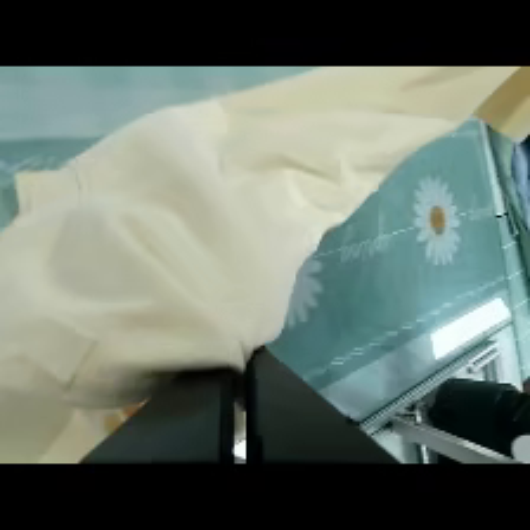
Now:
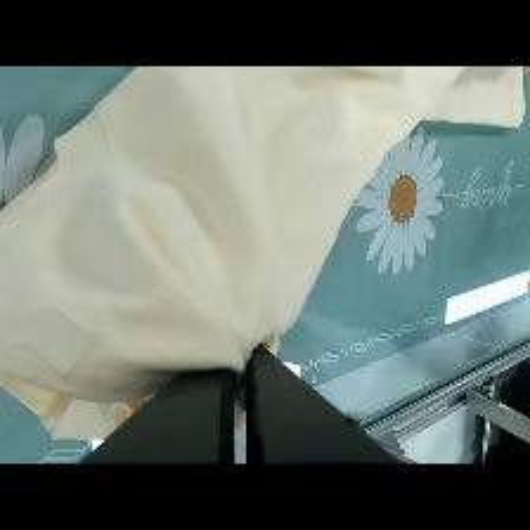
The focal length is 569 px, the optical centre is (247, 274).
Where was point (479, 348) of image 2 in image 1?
[397, 382]
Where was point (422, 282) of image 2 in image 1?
[323, 332]
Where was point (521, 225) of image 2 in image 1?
[414, 267]
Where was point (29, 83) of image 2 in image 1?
out of view
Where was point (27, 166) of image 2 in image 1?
out of view
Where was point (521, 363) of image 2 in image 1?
[442, 388]
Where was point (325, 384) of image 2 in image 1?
hidden
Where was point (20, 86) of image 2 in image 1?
out of view
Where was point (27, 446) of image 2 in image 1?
out of view
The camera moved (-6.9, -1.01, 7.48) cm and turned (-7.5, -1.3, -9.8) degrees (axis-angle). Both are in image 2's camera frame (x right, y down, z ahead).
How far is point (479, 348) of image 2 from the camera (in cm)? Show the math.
Match in image 1: (397, 382)
Lens distortion: small
Without the rotation = (397, 382) rotated by (7.5, 1.3, 9.8) degrees = (394, 332)
Disparity in x = 394 - 479 = -85 px
Pixels from centre = 394 - 247 = 147 px
Depth = (focal length * move right - pixels from centre * move ahead) / disparity = (569 * (-6.9) - 147 * 7.48) / (-85) = (-3926.1 - 1099.56) / (-85) = -5025.66 / (-85) = 59.1 cm
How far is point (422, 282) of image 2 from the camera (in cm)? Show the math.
Match in image 1: (323, 332)
Lens distortion: small
Without the rotation = (323, 332) rotated by (7.5, 1.3, 9.8) degrees = (331, 271)
Disparity in x = 331 - 422 = -91 px
Pixels from centre = 331 - 247 = 84 px
Depth = (focal length * move right - pixels from centre * move ahead) / disparity = (569 * (-6.9) - 84 * 7.48) / (-91) = (-3926.1 - 628.32) / (-91) = -4554.42 / (-91) = 50.0 cm
